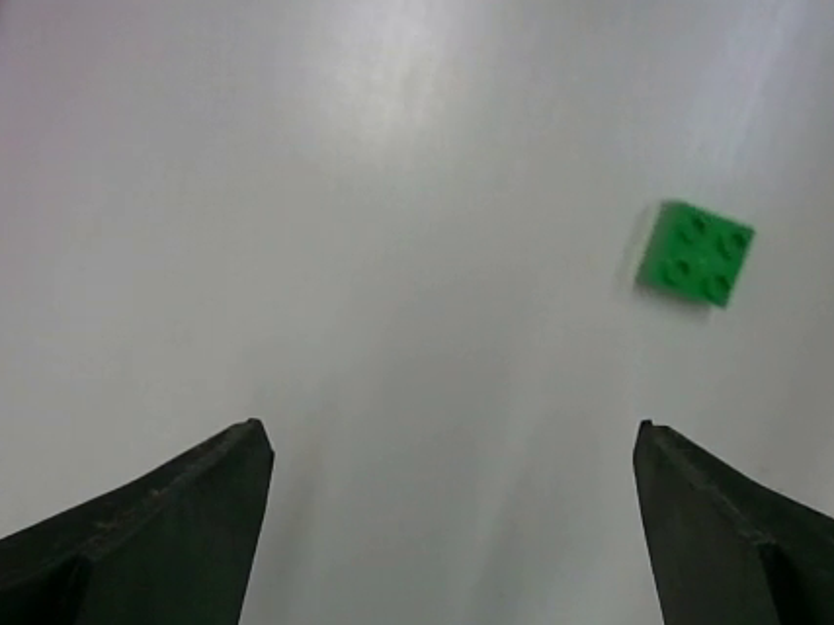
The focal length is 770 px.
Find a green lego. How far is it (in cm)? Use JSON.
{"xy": [696, 254], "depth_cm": 27.9}
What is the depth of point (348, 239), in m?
0.283
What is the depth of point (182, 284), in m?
0.280
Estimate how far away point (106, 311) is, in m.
0.279
